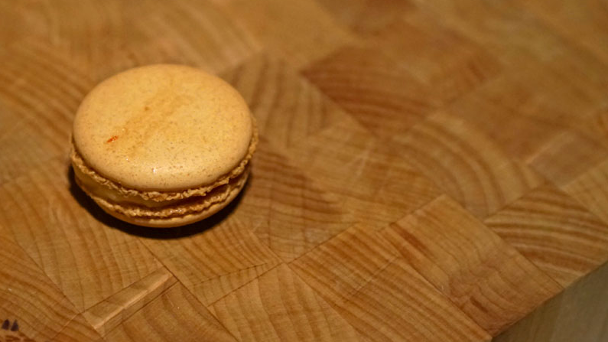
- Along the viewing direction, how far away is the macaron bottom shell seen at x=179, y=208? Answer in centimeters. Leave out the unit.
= 33.2
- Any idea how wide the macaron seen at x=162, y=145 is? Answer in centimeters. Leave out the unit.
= 4.6
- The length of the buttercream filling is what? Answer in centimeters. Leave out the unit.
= 3.9
